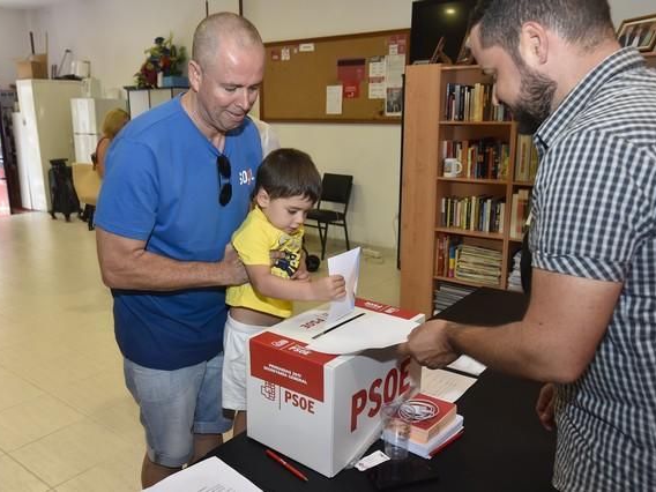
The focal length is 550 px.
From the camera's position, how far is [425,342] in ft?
3.48

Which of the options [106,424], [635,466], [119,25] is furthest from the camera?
[119,25]

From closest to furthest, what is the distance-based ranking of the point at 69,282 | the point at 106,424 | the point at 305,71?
1. the point at 106,424
2. the point at 69,282
3. the point at 305,71

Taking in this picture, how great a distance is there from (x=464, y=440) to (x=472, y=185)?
3.05 m

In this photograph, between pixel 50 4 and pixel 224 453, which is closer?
pixel 224 453

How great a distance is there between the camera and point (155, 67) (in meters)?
7.21

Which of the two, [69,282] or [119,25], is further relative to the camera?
[119,25]

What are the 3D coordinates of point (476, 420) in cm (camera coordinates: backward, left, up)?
(-131, -36, -42)

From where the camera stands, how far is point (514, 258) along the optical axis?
12.7ft

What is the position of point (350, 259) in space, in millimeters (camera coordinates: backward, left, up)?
(-1305, -54, -32)

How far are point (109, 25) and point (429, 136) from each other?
6.55m

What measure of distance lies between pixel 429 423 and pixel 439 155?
2.93 m

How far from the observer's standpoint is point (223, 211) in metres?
1.54

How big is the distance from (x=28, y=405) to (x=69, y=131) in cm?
675

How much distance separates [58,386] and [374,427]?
8.51 feet

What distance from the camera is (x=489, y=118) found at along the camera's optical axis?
3.73m

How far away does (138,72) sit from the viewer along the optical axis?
801cm

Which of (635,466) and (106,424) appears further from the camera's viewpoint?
(106,424)

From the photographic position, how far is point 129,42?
8.08 metres

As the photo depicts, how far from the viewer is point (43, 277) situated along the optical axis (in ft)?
17.1

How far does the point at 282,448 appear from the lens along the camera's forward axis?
117cm

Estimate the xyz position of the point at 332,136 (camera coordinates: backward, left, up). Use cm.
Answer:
(-623, -5, 124)

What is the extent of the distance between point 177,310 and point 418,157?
271 centimetres
